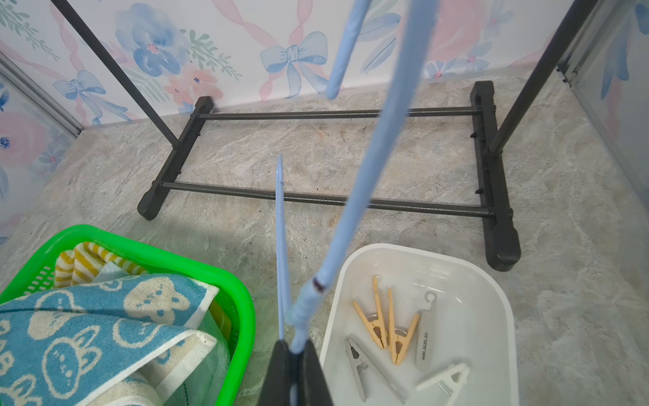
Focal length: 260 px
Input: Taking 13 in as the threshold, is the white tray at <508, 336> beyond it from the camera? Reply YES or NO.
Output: NO
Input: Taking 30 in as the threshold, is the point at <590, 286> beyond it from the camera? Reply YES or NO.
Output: NO
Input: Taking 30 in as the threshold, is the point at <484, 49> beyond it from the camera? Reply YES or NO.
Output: NO
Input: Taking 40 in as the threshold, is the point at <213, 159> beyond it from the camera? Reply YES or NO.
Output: NO
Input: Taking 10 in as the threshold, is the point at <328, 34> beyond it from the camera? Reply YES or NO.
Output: YES
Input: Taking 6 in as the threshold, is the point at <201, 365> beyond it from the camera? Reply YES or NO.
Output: YES
